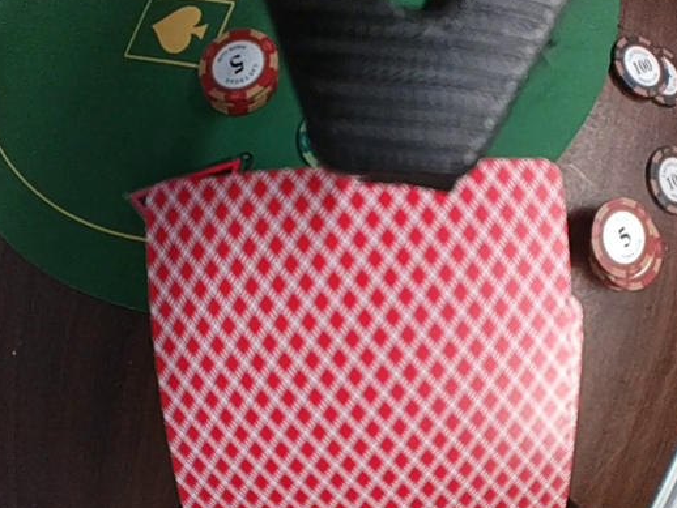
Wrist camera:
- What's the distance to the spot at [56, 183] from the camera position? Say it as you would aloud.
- twenty-two centimetres
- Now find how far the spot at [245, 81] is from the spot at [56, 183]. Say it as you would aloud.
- twelve centimetres
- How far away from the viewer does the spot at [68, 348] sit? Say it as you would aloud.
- twenty-two centimetres
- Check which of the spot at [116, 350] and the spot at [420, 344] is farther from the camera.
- the spot at [116, 350]
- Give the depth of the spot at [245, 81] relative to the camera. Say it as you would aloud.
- twenty centimetres
